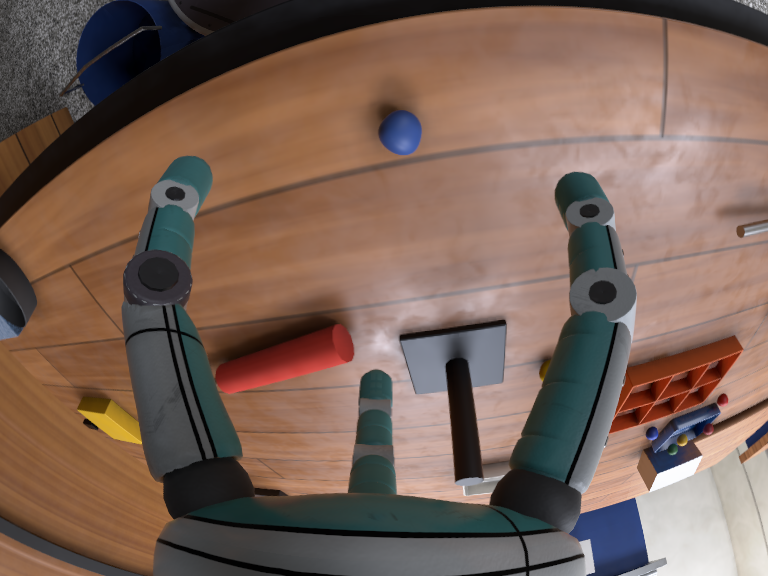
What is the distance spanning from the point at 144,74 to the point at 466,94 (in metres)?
0.266

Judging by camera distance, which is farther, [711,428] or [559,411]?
[711,428]

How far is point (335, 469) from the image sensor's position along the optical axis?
0.588 metres

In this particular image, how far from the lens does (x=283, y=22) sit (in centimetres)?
19.6

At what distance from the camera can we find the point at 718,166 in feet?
0.600

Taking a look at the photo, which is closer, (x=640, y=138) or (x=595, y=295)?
(x=595, y=295)

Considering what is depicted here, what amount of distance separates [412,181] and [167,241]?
17.9 centimetres

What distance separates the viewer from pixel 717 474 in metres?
3.017

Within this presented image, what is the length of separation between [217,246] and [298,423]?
0.302 meters

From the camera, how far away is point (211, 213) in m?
0.239

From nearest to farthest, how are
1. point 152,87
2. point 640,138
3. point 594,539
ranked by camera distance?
point 640,138 → point 152,87 → point 594,539

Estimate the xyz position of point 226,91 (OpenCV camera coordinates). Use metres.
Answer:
(-0.099, -0.123, 0.179)

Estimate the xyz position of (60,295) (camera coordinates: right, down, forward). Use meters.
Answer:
(-0.414, 0.010, 0.309)

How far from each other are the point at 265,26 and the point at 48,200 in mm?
267

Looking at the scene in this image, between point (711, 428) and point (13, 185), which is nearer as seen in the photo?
point (13, 185)

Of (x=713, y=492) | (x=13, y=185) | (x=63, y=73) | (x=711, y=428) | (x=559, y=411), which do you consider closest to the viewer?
(x=559, y=411)

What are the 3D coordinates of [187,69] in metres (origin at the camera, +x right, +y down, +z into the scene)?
(-0.160, -0.178, 0.213)

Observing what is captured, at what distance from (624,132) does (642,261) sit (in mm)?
129

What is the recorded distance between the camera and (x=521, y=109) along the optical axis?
184 millimetres

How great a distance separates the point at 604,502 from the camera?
1.002 m

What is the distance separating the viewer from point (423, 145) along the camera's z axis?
20.4 centimetres

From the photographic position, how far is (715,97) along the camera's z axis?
0.483ft

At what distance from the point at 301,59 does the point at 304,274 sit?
164 mm
